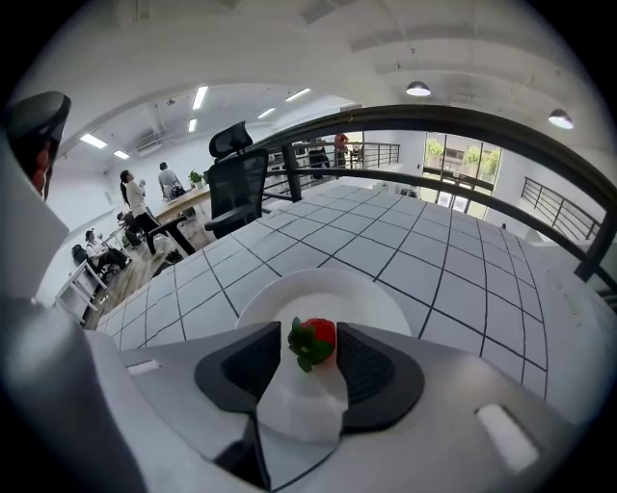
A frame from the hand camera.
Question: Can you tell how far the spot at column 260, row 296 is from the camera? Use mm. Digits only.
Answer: 143

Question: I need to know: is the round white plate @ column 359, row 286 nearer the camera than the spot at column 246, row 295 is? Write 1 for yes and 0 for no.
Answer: 1

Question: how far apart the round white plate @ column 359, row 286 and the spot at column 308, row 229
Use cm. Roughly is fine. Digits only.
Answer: 15

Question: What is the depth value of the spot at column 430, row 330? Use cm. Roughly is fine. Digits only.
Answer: 10

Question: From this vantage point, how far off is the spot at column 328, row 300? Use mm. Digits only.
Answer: 142

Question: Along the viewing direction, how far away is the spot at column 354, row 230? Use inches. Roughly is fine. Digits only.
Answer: 10

